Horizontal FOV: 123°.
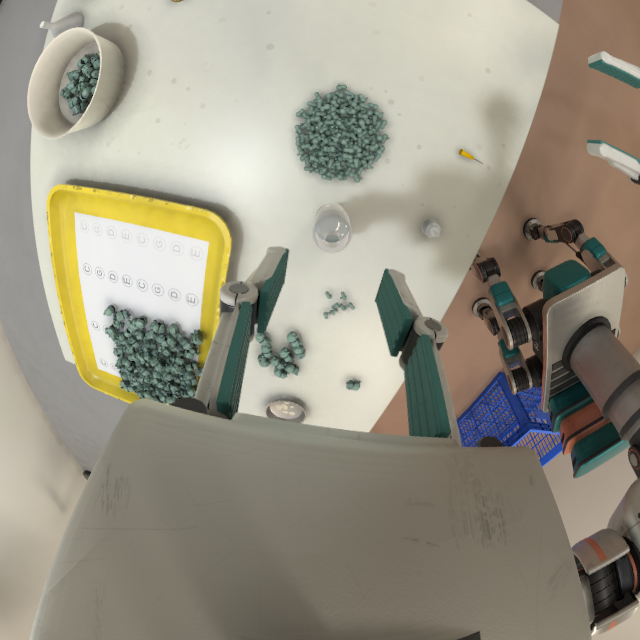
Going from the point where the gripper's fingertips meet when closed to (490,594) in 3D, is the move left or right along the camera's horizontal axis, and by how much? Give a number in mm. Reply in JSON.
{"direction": "right", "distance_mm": 20}

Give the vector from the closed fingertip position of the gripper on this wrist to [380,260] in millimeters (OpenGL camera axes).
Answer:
(59, 48, -150)

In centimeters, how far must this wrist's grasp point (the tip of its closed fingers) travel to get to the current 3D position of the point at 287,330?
21.7

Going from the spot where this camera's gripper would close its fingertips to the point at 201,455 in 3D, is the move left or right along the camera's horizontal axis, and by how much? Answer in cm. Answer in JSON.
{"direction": "left", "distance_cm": 2.8}

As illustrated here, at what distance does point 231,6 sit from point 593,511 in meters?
3.028

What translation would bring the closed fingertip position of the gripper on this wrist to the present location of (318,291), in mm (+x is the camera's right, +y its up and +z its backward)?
(-10, 15, -175)

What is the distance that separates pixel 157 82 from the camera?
208 millimetres

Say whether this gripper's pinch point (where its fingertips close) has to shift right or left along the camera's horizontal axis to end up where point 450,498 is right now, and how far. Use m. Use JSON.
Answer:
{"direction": "right", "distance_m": 0.016}

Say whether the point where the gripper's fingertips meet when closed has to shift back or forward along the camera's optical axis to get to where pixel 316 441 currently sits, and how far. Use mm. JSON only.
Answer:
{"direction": "back", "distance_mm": 119}

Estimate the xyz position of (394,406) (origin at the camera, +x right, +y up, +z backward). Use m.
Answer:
(0.414, -0.481, -1.571)

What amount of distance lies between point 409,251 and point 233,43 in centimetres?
29.3

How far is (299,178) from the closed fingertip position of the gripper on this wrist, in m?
0.163

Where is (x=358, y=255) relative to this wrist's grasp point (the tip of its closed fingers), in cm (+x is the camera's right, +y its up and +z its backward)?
(3.4, 5.2, -14.8)

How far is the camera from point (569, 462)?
168.5 centimetres

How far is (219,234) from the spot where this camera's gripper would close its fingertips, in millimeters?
190

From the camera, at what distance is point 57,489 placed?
66.7 centimetres

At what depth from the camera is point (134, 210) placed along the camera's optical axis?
28.6 cm

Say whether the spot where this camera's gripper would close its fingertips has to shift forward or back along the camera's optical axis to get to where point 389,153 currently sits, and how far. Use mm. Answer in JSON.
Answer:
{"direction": "forward", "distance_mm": 84}

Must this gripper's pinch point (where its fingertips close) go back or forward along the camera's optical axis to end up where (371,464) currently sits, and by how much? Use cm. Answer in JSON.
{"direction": "back", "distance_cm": 12.2}

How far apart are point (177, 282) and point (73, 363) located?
1.183 feet
